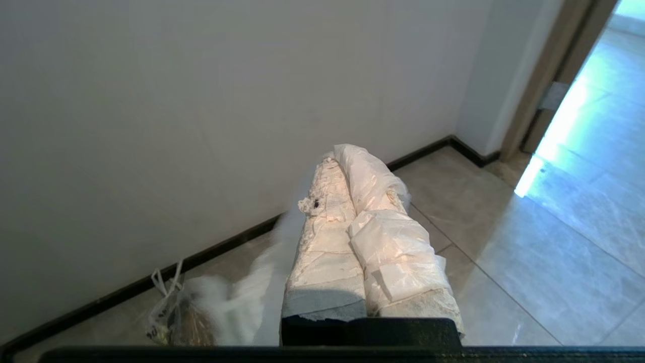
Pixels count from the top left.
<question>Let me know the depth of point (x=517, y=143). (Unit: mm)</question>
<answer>1265 mm</answer>
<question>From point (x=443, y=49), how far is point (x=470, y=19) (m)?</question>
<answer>0.12 m</answer>
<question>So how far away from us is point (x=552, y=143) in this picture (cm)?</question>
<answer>139 cm</answer>
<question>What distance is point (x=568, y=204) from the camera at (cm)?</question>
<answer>114 cm</answer>
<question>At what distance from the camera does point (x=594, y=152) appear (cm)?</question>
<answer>134 cm</answer>
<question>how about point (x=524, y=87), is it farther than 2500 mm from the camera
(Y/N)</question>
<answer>N</answer>
